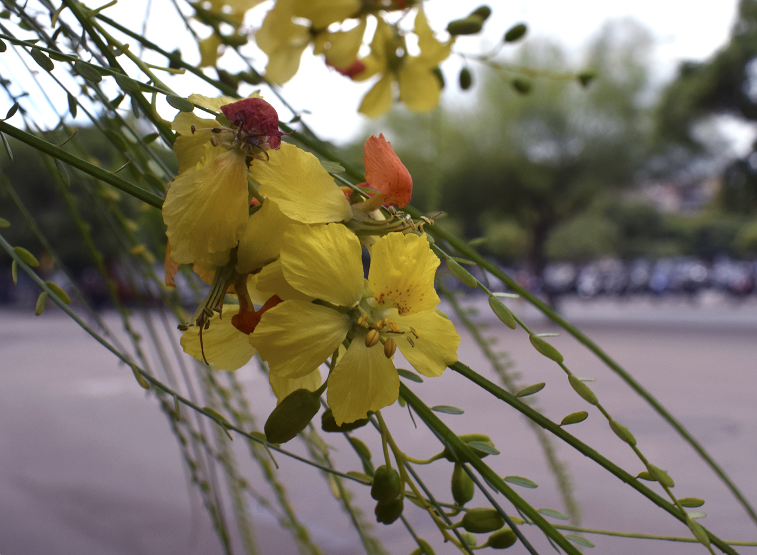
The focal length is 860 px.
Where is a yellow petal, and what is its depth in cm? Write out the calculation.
Pixel: (206, 207)
Endpoints: (178, 262), (238, 150)
Apparent size = √((238 - 178)² + (262 - 150)²) = 127 px
True size ≈ 2.0 cm
Distance = focal length · true size / apparent size = 860 · 2.0 / 127 = 13.5 cm
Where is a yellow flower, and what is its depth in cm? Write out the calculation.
Pixel: (356, 316)
Endpoints: (283, 275), (456, 349)
Apparent size = √((456 - 283)² + (349 - 275)²) = 188 px
True size ≈ 3.0 cm
Distance = focal length · true size / apparent size = 860 · 3.0 / 188 = 13.7 cm
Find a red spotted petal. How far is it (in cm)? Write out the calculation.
Pixel: (387, 172)
Endpoints: (369, 137), (404, 205)
Apparent size = √((404 - 369)² + (205 - 137)²) = 76 px
True size ≈ 1.3 cm
Distance = focal length · true size / apparent size = 860 · 1.3 / 76 = 14.7 cm
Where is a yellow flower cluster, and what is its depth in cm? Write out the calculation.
Pixel: (301, 261)
Endpoints: (174, 120), (424, 375)
Apparent size = √((424 - 174)² + (375 - 120)²) = 357 px
True size ≈ 5.7 cm
Distance = focal length · true size / apparent size = 860 · 5.7 / 357 = 13.7 cm
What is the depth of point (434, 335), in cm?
14.0
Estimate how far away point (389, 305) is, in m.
0.144
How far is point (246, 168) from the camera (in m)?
0.134
